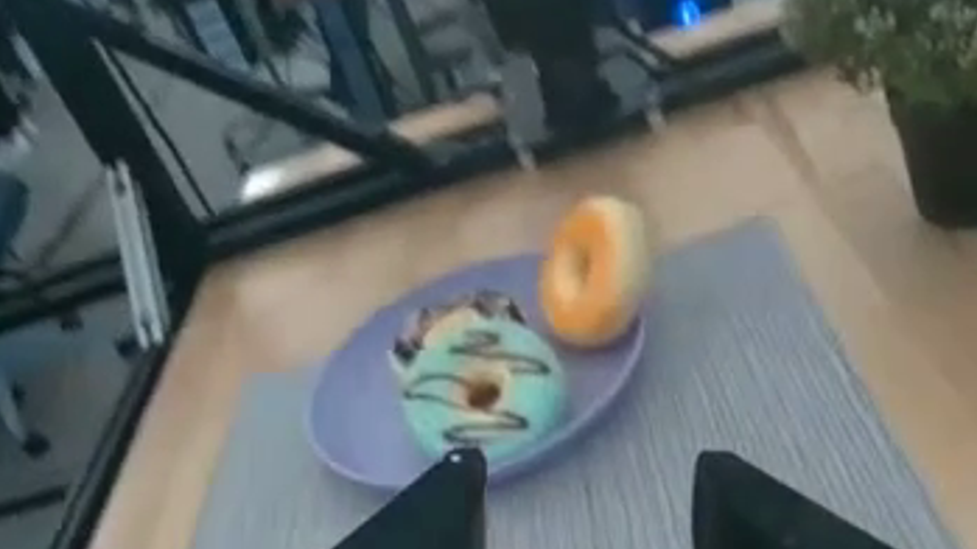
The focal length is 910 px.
To center on the green donut at column 474, row 390, the arm must translate left.
The axial distance from the jaws to the green donut at column 474, row 390 is 32.8 centimeters.
From the end effector fingertips to the orange-topped donut at column 592, row 270 it is 39.4 centimeters.
